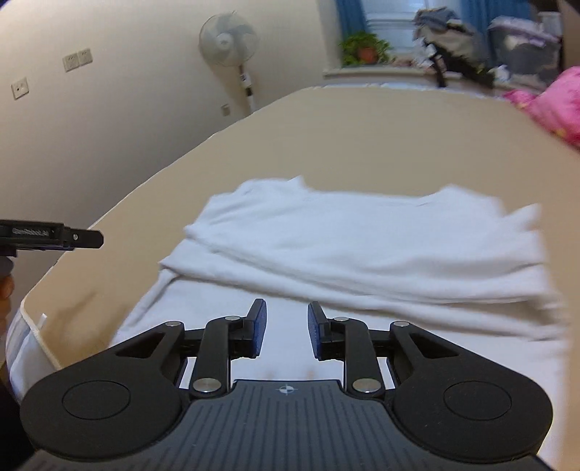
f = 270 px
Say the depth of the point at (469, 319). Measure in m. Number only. 0.198
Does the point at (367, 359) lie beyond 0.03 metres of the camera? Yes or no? yes
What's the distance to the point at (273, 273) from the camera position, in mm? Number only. 293
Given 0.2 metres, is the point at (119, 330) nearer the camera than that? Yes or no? no
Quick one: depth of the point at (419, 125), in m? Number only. 0.630
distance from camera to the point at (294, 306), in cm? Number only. 26.0
